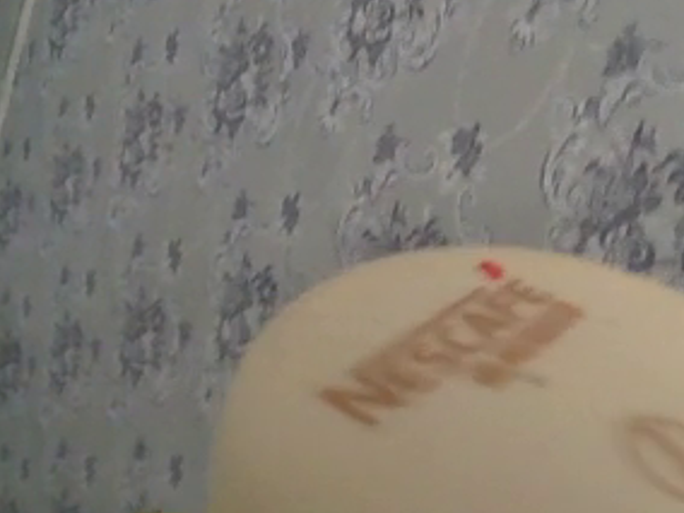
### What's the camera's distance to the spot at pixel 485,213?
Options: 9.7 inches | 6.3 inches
9.7 inches

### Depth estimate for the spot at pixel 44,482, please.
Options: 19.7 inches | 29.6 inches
19.7 inches

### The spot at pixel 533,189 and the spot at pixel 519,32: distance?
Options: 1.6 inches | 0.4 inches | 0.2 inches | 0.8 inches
1.6 inches

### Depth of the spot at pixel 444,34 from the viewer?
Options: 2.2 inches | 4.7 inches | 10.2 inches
10.2 inches

